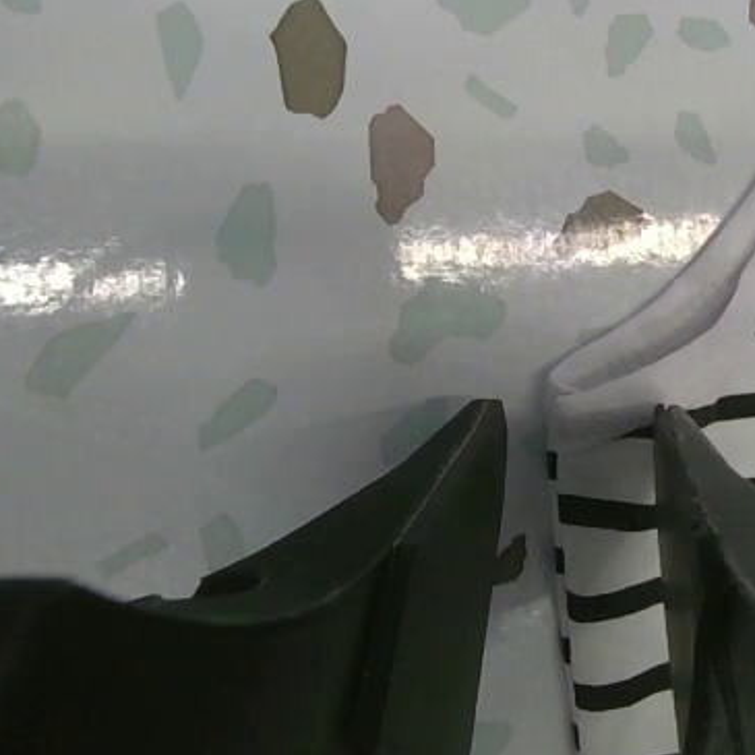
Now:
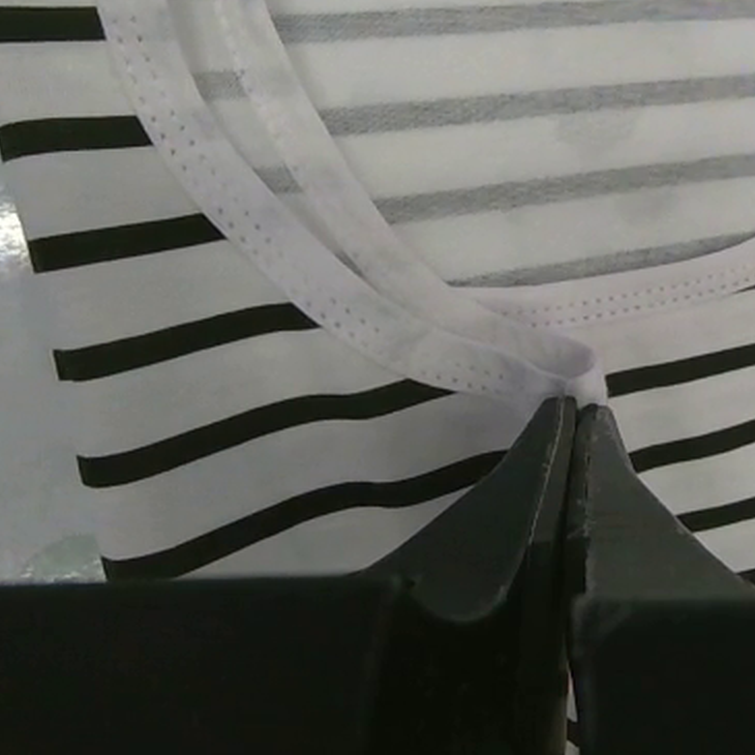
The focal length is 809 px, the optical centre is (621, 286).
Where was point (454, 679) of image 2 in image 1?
on the gripper
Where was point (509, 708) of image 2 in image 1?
on the gripper
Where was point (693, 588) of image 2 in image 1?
on the gripper
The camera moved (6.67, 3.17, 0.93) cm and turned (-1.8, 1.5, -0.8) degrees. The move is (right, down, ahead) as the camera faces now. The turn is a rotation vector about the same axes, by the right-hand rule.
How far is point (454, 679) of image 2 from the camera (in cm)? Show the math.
Match in image 1: it moves with the camera, so can't triangulate
Depth ≈ 4.7 cm
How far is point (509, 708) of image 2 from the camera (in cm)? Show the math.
Match in image 1: it moves with the camera, so can't triangulate
Depth ≈ 5.5 cm
